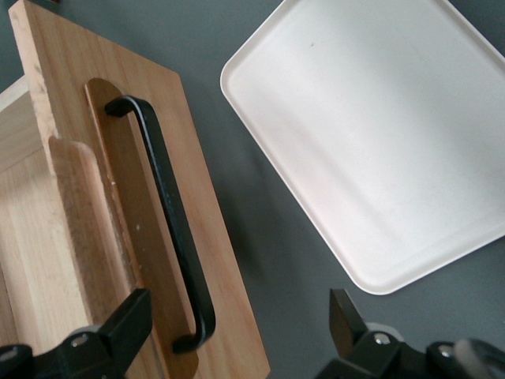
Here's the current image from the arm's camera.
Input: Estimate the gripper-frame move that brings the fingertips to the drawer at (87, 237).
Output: Left: 3.4 inches, up: 0.9 inches, forward: 0.8 inches
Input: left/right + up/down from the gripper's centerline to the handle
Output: Left: 3.0 inches, up: 4.0 inches
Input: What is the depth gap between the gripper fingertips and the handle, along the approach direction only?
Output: Approximately 2.1 inches
